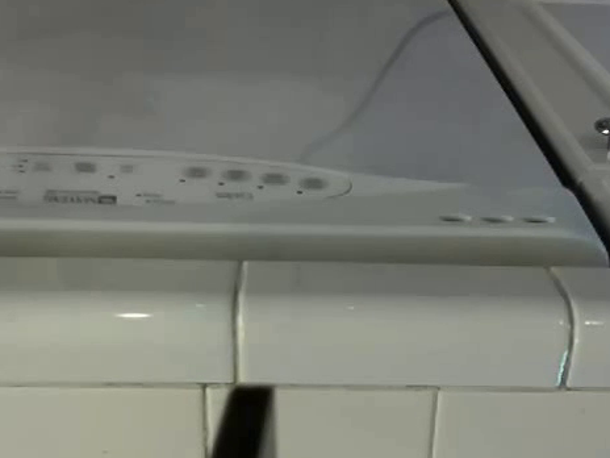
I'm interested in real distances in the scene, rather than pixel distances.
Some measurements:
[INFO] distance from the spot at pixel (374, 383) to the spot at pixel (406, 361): 2.0 cm
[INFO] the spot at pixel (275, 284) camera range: 45.7 cm
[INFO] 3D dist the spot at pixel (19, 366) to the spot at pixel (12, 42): 45.5 cm
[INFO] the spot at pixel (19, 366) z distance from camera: 44.8 cm
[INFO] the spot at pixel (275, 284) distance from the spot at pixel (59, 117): 27.5 cm
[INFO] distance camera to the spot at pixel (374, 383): 45.5 cm
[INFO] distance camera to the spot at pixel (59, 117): 66.5 cm
